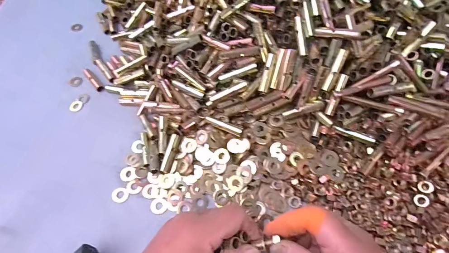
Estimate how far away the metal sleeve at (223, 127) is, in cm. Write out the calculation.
Endpoints: (204, 118), (242, 133)
True span ≈ 4.5 cm
Apparent span = √((242 − 204)² + (133 − 118)²) = 41 px
Focal length ≈ 280 px
Distance = focal length × true span ÷ apparent span = 280 × 4.5 ÷ 41 = 30.7 cm
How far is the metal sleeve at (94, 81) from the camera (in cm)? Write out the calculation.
Endpoints: (84, 68), (102, 90)
True span ≈ 3.8 cm
Apparent span = √((102 − 84)² + (90 − 68)²) = 28 px
Distance = focal length × true span ÷ apparent span = 280 × 3.8 ÷ 28 = 38.0 cm
